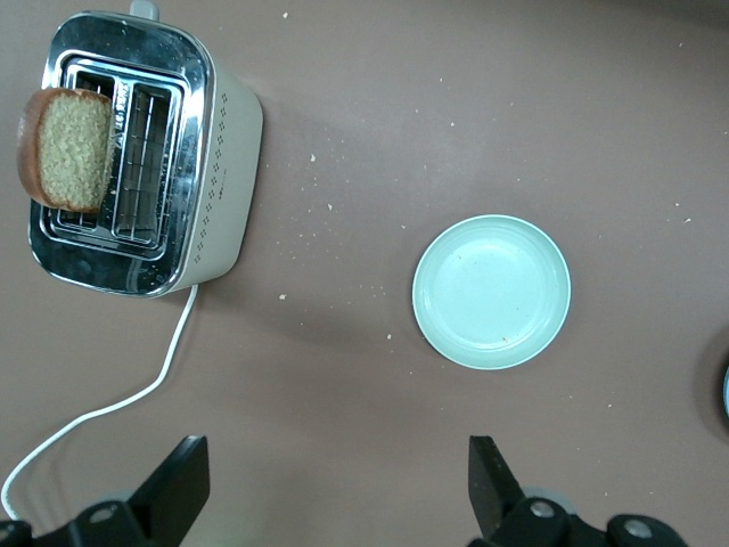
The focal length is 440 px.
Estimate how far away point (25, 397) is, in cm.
62.1
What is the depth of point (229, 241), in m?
0.522
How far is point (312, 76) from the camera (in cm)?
55.3
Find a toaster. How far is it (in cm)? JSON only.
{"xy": [137, 161], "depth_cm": 40.9}
